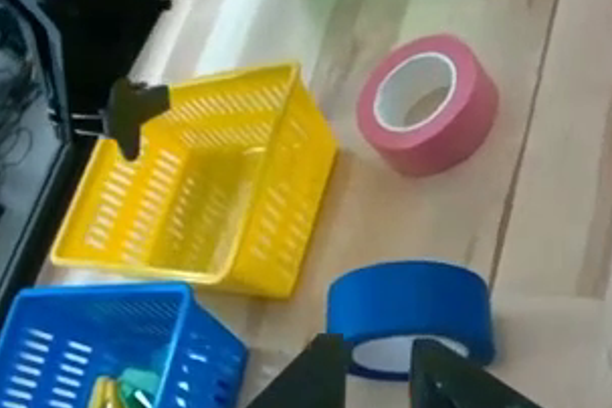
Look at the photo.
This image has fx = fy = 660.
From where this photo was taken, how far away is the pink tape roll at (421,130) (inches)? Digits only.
11.3

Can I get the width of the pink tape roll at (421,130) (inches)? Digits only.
2.3

